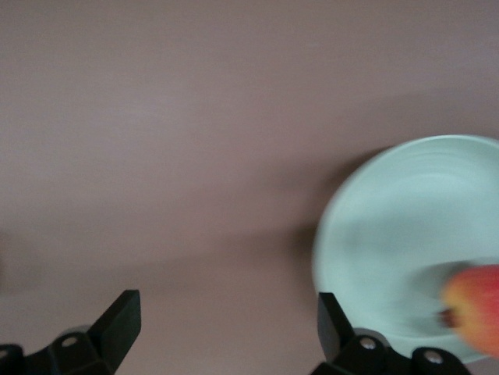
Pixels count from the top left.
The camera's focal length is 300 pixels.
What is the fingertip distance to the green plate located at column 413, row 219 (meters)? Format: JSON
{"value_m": 0.219}

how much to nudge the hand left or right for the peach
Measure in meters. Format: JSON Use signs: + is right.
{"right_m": 0.205}

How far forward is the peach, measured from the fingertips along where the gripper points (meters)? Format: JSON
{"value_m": 0.093}

